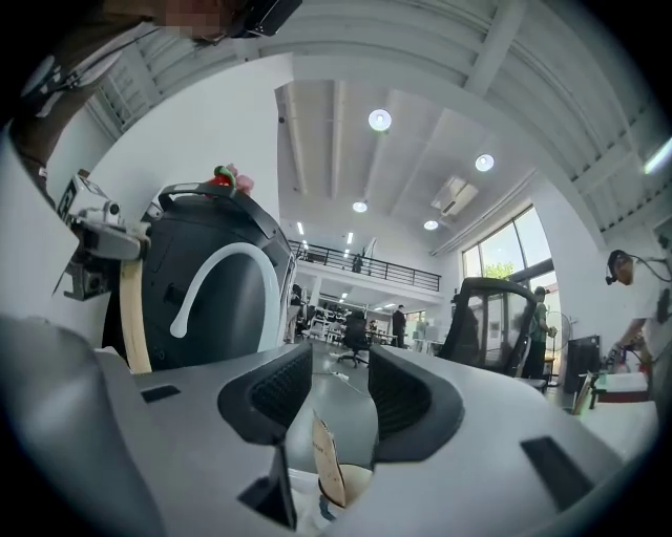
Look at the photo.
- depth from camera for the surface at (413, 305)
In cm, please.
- 669.6 cm
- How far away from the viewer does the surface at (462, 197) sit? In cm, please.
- 425.5 cm
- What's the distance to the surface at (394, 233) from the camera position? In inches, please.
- 264.3 in
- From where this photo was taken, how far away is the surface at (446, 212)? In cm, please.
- 446.1 cm
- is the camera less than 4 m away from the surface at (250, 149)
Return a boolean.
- true
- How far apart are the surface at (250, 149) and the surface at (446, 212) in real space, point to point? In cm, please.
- 554.2 cm
